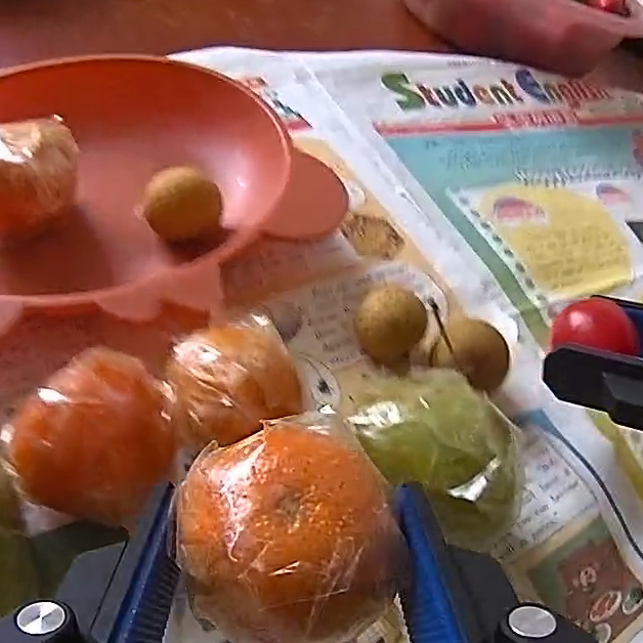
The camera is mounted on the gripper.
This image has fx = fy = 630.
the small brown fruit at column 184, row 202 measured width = 1 in
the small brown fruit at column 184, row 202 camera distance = 8 in
